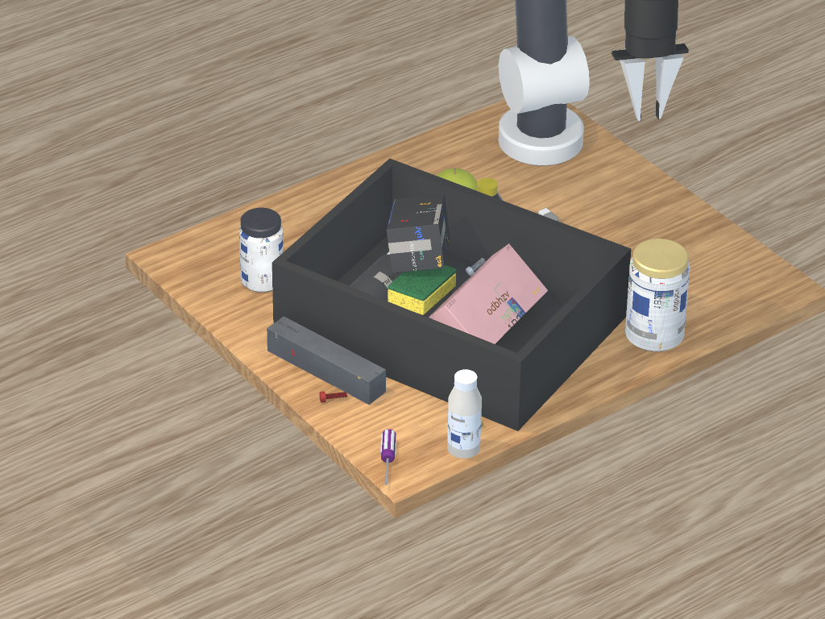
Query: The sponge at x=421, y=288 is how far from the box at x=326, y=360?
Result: 0.17 m
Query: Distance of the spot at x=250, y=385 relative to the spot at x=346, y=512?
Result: 0.39 m
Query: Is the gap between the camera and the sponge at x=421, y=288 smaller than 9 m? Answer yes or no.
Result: Yes
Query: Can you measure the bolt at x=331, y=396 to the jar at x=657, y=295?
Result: 0.47 m
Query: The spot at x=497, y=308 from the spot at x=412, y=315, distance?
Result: 0.17 m
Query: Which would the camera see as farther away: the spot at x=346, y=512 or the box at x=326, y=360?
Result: The spot at x=346, y=512
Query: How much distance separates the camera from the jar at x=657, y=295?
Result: 3.97 m
